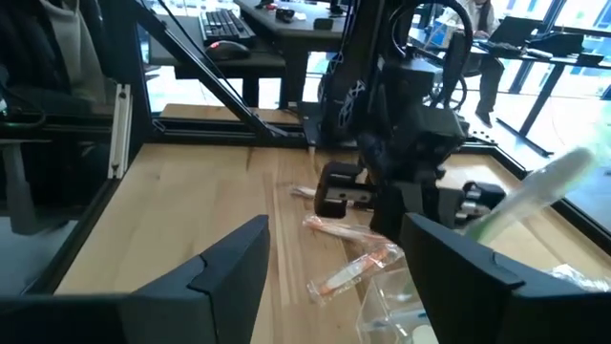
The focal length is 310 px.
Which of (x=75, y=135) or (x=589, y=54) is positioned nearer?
(x=75, y=135)

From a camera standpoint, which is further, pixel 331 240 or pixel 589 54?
pixel 589 54

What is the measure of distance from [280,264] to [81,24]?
992 millimetres

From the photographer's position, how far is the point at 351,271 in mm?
370

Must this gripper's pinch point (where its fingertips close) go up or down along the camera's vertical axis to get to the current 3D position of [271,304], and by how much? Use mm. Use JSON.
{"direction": "down", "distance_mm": 121}

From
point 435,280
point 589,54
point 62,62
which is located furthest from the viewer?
point 589,54

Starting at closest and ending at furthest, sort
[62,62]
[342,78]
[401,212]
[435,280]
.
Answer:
[435,280] → [401,212] → [342,78] → [62,62]

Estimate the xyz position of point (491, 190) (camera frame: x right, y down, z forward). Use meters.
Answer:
(0.179, 0.019, 0.306)

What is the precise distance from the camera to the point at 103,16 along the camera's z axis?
0.427m

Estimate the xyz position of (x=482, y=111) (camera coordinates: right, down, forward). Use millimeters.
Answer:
(1706, -599, 3055)

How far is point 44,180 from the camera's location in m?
0.826

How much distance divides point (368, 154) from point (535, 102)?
3.436 m

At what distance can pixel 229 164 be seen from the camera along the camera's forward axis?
52.7 cm

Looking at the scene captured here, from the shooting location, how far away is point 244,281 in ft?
0.252

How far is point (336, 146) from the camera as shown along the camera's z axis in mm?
603

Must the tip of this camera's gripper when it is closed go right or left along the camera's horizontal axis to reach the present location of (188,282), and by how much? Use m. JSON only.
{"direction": "left", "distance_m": 0.035}

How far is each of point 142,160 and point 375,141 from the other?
1.273 ft

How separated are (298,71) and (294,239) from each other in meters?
0.626

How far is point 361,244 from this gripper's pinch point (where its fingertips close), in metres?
0.316

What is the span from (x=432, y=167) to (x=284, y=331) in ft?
0.697

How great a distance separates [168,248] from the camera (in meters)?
0.365

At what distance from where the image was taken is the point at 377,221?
281 mm

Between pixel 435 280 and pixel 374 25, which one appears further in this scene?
pixel 374 25

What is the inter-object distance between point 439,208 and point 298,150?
0.360 meters

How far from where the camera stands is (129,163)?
48.9 centimetres

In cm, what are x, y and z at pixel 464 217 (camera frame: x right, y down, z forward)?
(15.0, 4.5, 30.0)

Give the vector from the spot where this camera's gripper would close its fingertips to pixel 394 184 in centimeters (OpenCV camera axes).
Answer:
(6.2, -0.7, 16.2)
